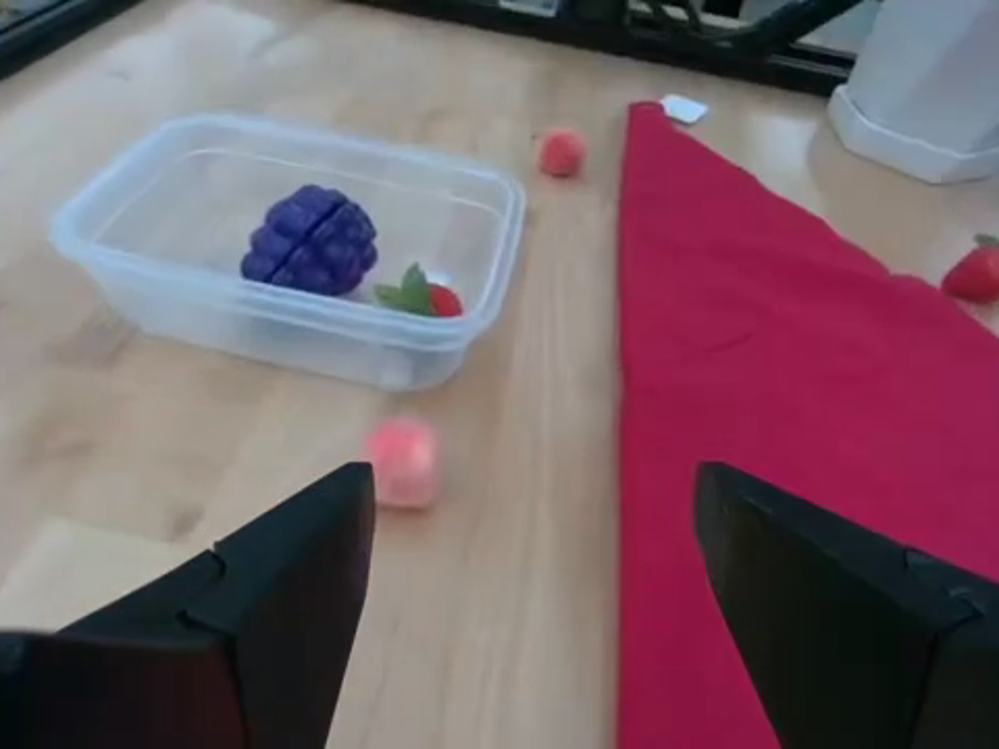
- Would shoving the red toy strawberry located at (983, 279) leftward bring it closer to the middle of the picture?
- yes
- Switching sharp focus from the pink ball located at (400, 440) to the red toy strawberry located at (983, 279), should the focus distance move nearer or farther?
- farther
- In which direction, leftward or rightward from the camera, would a sideways sweep of the red toy strawberry located at (983, 279) bring it into contact with the pink ball located at (400, 440)?
- leftward
- In a NumPy image array indexed as img[row, col] with row 0 at the top, is the row index of the purple fruit located at (313, 242) larger than that of the pink ball located at (400, 440)?
- no
- To keep the purple fruit located at (313, 242) in view, which half of the photo should you cover, the left or right?
- right
- Assuming identical actual sizes, which would cover more pixels: the pink ball located at (400, 440) or the red toy strawberry located at (983, 279)?
- the pink ball
